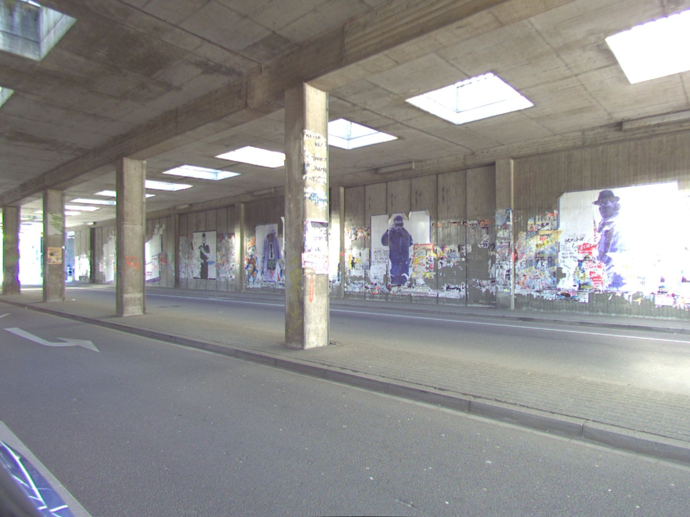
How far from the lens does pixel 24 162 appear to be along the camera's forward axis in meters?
14.8

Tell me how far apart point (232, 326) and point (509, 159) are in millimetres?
9140

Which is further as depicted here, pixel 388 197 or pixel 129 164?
pixel 388 197

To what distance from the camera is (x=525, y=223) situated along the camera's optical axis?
1255cm

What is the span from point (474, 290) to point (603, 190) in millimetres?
4650

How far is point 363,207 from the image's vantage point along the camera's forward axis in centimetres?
1698

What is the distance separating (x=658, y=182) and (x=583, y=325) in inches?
155

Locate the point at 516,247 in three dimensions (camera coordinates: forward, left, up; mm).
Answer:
(12696, -5163, 307)

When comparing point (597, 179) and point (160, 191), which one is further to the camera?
point (160, 191)

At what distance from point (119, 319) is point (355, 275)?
8.59 metres

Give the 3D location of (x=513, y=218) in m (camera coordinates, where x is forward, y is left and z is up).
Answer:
(12.77, -5.09, 1.18)

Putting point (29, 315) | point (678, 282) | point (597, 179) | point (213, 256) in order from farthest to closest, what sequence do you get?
point (213, 256)
point (29, 315)
point (597, 179)
point (678, 282)

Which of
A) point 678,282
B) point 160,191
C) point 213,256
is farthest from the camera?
point 213,256

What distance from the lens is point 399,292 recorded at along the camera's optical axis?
15.7m

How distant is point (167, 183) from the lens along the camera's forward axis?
18.7 m

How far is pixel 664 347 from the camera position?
7232 mm

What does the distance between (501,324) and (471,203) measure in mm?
4719

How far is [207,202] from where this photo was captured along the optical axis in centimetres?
2455

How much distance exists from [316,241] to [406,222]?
30.0 feet

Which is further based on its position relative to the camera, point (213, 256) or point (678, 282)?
point (213, 256)

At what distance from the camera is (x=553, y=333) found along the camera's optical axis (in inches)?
346

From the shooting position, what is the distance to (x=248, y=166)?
15.5 m

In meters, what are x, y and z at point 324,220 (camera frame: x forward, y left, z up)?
(6.94, 0.32, 0.59)
